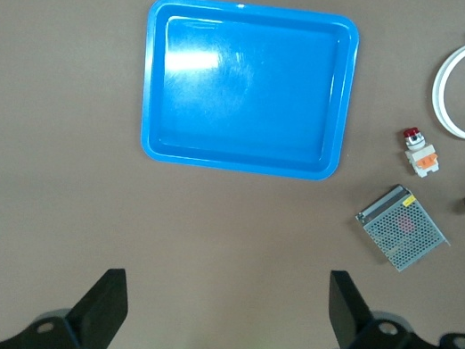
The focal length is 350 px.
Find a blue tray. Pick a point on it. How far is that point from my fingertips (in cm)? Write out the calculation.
Where the fingertips would meet: at (227, 289), depth ≈ 16.4 cm
Blue tray: at (248, 83), depth ≈ 58.4 cm
Forward = object depth − fingertip depth = 58.4 − 16.4 = 42.0 cm
Right of the fingertips ≈ 0.8 cm
Down from the fingertips ≈ -19.0 cm
Straight-line distance = √(forward² + right² + down²) = √(42.0² + 0.8² + (-19.0)²) = 46.1 cm
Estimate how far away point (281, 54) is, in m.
0.573
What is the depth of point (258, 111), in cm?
59.3
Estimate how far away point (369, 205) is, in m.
0.621
